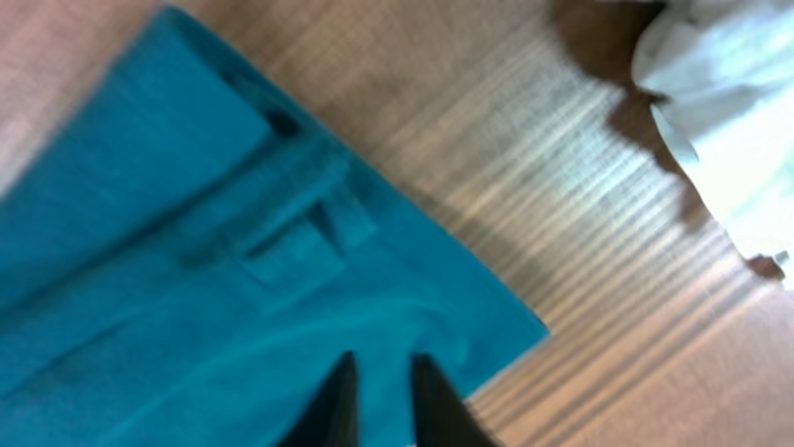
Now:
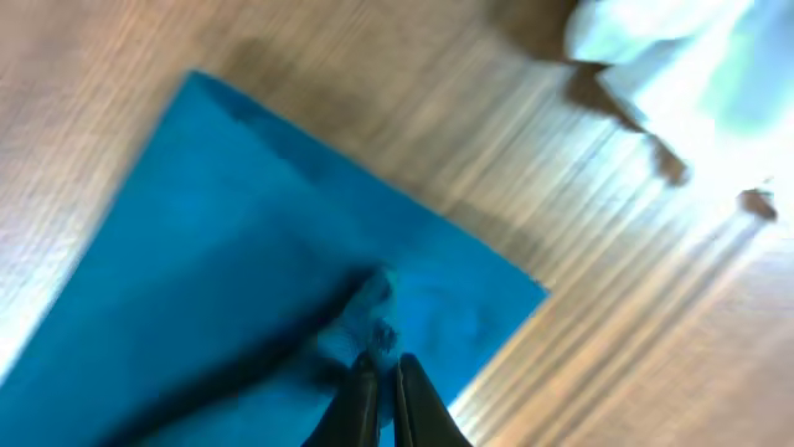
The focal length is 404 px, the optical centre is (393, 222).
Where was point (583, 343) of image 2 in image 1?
[567, 380]
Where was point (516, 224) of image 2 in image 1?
[529, 253]
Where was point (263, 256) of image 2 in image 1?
[235, 257]
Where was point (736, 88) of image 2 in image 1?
out of view
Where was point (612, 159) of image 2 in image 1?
[640, 198]
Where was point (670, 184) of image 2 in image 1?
[688, 232]
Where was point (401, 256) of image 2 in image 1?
[400, 275]
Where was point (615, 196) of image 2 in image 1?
[633, 237]
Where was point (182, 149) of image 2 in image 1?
[145, 110]
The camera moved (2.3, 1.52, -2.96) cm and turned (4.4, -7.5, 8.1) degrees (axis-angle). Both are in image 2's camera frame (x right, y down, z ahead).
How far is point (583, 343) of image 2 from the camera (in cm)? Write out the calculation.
In image 1: (567, 380)
Lens distortion: small
Without the rotation = (567, 380) rotated by (-4.4, 7.5, -8.1) degrees = (667, 397)
Shift in x = 667 − 583 = 84 px
Pixels from centre = 667 − 393 = 274 px
Depth = (focal length × move right − pixels from centre × move ahead) ÷ shift = (404 × 2.3 − 274 × (-2.96)) ÷ 84 = (929.2 − (-811.04)) ÷ 84 = 1740.24 ÷ 84 = 20.7 cm
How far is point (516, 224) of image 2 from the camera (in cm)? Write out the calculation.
In image 1: (529, 253)
Lens distortion: small
Without the rotation = (529, 253) rotated by (-4.4, 7.5, -8.1) degrees = (598, 262)
Shift in x = 598 − 516 = 82 px
Pixels from centre = 598 − 393 = 205 px
Depth = (focal length × move right − pixels from centre × move ahead) ÷ shift = (404 × 2.3 − 205 × (-2.96)) ÷ 82 = (929.2 − (-606.8)) ÷ 82 = 1536 ÷ 82 = 18.7 cm
